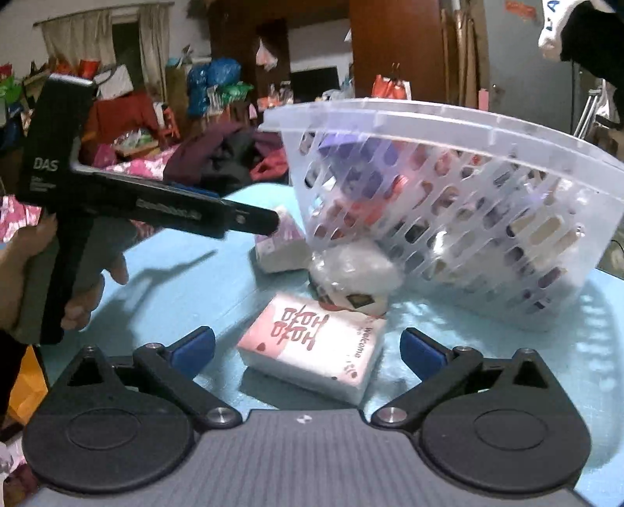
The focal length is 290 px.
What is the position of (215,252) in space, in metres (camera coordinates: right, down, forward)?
(-0.095, -0.008, 0.281)

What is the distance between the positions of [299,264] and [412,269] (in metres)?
0.094

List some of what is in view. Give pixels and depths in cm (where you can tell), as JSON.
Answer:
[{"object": "clear slotted plastic basket", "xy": [449, 187]}, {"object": "pink pack", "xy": [279, 244], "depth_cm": 23.0}, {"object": "crinkled clear bag", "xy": [353, 269]}, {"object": "table", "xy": [203, 281], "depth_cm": 24.3}]

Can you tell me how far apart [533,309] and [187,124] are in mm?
3662

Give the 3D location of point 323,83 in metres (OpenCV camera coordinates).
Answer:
(0.135, -1.766, 2.514)

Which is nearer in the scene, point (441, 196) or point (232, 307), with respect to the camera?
point (441, 196)

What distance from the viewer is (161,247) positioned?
0.987 ft

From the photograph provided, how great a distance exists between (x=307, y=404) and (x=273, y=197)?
0.301 meters

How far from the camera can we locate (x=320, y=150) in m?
0.188

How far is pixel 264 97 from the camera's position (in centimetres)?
277.6

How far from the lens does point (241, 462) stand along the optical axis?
0.149 feet

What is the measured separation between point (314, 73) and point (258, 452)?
314.3cm

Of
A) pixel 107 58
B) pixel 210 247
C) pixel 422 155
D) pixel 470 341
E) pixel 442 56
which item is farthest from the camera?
pixel 107 58

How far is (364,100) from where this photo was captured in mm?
307

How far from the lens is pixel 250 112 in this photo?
282.6 centimetres

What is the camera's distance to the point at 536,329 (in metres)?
0.157

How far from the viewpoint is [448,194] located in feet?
0.493

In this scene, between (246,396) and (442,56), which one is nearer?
(246,396)
